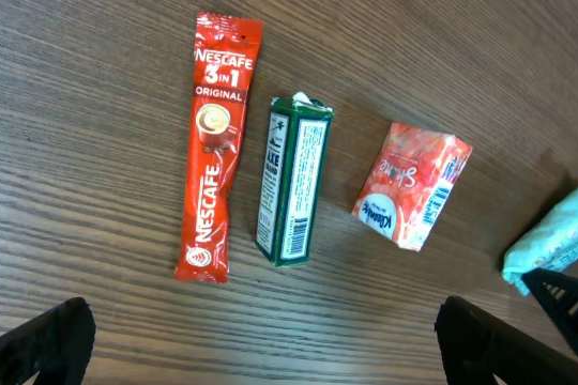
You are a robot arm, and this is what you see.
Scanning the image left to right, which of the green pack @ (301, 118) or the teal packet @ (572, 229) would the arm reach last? the teal packet
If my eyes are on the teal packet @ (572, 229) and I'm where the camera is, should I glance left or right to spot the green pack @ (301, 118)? left
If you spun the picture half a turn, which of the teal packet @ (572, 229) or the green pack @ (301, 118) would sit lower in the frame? the green pack
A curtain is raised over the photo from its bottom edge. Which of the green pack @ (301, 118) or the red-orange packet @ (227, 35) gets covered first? the green pack
